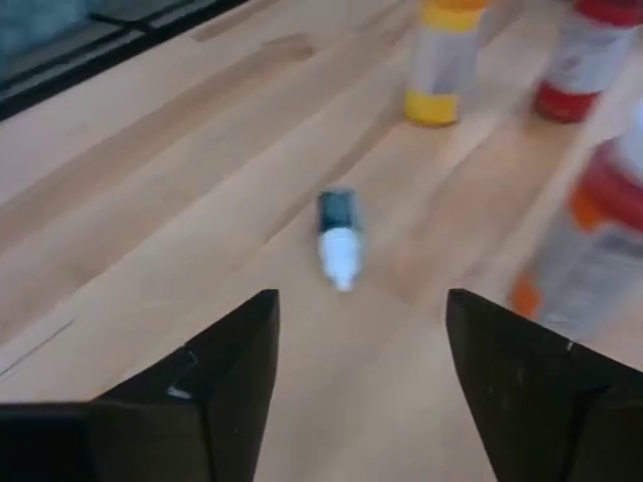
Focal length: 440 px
**If the wrist camera were aimed at the yellow bottle at (x=445, y=54), which way should it pan to aim at the red bottle at (x=603, y=20), right or left?**
right

**Rotate the picture 90 degrees clockwise. Does the red bottle at (x=603, y=20) end up above or below the yellow bottle at (x=445, y=54)?**
below

